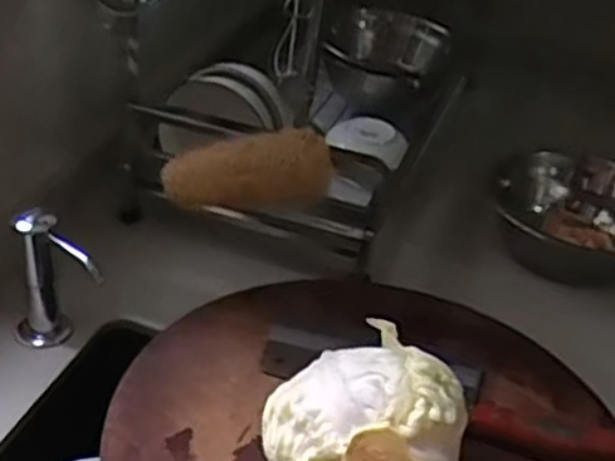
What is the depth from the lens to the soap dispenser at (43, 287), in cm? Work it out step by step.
Edge pixels: (40, 208), (48, 347)
Actual size across the line of sight: about 11.4 cm
Size in the image = sqrt((48 - 40)^2 + (347 - 208)^2) = 139 px
Focal length: about 790 px
Distance = focal length * actual size / size in the image = 790 * 11.4 / 139 = 64.8 cm
